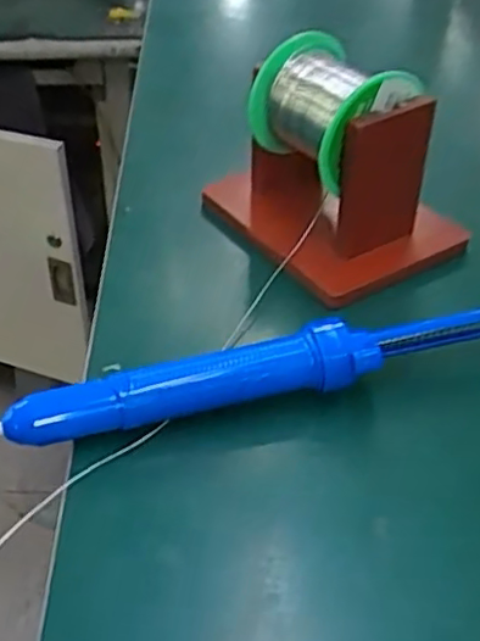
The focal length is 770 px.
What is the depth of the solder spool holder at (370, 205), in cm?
44.0
